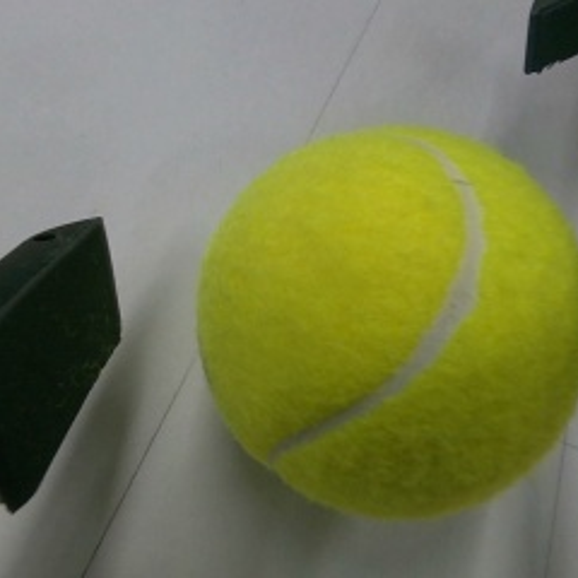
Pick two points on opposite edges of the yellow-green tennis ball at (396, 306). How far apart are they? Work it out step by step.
Real size ≈ 5.5 cm
Edge pixels: (396, 128), (396, 516)
Size in the image = 516 - 128 = 388 px
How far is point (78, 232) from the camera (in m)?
0.081
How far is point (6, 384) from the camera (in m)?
0.062
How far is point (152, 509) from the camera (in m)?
0.102
